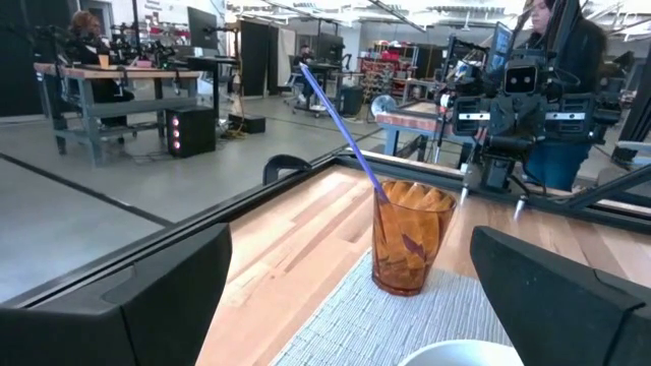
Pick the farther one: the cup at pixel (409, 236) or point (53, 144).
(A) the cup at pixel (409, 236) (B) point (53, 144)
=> B
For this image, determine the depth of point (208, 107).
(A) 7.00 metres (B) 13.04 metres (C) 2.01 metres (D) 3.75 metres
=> D
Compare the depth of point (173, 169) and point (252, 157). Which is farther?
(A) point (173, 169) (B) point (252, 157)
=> B
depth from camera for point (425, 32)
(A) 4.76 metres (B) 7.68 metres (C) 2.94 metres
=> A
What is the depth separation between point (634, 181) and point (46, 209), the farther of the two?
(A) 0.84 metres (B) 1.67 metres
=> B
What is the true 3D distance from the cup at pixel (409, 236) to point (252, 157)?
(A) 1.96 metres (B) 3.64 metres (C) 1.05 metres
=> B
